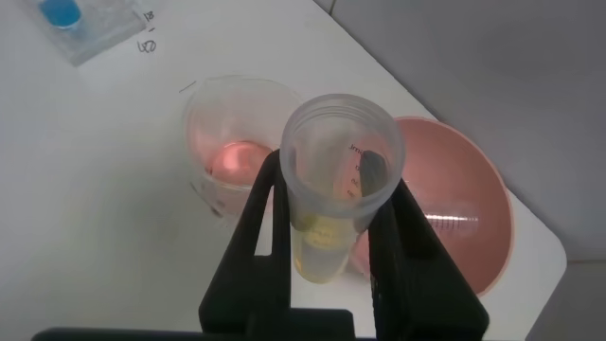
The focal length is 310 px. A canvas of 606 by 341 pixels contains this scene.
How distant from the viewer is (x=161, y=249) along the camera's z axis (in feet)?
0.854

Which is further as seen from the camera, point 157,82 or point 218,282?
point 157,82

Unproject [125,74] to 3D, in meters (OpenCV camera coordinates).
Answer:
(-0.174, -0.098, 0.302)

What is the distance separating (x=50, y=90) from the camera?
0.930 feet

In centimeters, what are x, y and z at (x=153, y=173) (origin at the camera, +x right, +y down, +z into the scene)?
(-13.3, 0.0, 27.8)

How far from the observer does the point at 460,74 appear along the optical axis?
0.972 feet

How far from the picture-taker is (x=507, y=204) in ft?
0.817

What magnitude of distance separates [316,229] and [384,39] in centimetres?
29.9

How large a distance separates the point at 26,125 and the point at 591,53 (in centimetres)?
45.4

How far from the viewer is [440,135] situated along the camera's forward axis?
0.885 feet

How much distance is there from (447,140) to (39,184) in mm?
354

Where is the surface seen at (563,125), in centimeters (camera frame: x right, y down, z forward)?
(22.3, -4.1, 25.8)

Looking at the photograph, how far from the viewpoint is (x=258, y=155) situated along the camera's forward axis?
30.1cm

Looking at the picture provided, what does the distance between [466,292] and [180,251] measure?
24.3 centimetres

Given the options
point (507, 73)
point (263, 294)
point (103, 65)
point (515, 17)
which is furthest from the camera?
point (103, 65)

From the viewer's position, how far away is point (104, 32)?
298mm

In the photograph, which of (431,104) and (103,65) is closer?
(103,65)

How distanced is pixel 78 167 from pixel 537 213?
0.465 metres

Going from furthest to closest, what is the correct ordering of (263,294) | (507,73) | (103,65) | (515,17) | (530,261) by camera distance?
(530,261), (103,65), (507,73), (515,17), (263,294)

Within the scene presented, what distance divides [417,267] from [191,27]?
13.67 inches

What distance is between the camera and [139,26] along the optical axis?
0.318m

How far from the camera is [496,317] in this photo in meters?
0.297
